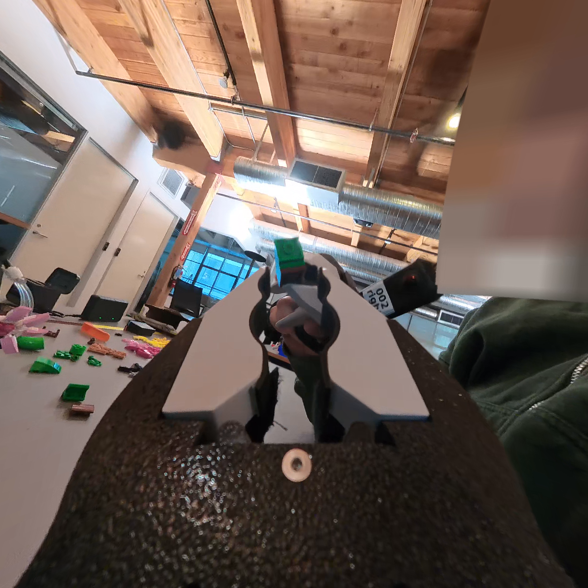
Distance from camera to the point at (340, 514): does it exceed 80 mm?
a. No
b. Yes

a. No

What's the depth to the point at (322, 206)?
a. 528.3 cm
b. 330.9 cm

b. 330.9 cm

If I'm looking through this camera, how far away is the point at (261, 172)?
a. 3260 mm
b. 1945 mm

a. 3260 mm

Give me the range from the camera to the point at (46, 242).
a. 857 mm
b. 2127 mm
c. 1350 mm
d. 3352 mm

d. 3352 mm

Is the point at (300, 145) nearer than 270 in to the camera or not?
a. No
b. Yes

b. Yes

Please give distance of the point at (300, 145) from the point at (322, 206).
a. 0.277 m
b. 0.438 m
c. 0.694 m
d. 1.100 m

d. 1.100 m

